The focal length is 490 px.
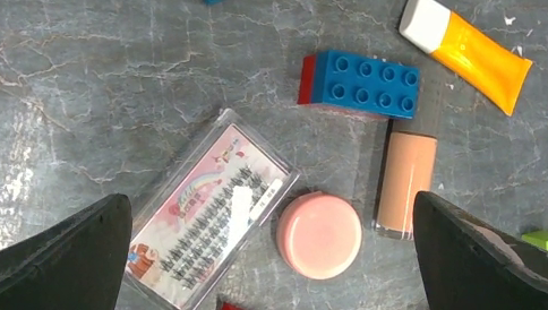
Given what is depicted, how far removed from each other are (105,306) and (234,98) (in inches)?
7.70

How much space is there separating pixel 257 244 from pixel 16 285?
240mm

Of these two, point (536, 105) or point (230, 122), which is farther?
point (536, 105)

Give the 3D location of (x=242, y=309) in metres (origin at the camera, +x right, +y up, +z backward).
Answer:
(-0.020, -0.099, -0.317)

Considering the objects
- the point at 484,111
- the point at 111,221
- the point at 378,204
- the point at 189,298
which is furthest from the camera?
the point at 484,111

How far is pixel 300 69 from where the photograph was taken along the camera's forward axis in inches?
12.56

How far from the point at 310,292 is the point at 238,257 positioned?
59mm

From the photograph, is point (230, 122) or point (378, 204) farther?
point (378, 204)

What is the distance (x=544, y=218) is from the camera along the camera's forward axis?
1.311 feet

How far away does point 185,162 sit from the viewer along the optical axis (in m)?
0.294

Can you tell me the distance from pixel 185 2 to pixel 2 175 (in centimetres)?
14.2

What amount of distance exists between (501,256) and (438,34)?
265 mm

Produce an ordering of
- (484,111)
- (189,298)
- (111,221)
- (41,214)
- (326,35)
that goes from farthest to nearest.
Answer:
1. (484,111)
2. (326,35)
3. (189,298)
4. (41,214)
5. (111,221)

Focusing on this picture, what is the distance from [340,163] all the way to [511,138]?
15.1 centimetres

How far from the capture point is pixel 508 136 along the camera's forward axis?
0.382m

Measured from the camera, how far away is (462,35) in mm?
336

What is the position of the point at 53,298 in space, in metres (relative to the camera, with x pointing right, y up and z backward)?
(-0.043, -0.028, -0.096)

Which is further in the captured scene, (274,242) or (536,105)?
(536,105)

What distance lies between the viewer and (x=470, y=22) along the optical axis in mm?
363

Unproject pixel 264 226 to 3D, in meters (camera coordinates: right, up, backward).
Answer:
(-0.006, -0.046, -0.318)

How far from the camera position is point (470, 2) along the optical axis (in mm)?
362

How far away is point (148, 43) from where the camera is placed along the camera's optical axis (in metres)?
0.286

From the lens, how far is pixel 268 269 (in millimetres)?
321
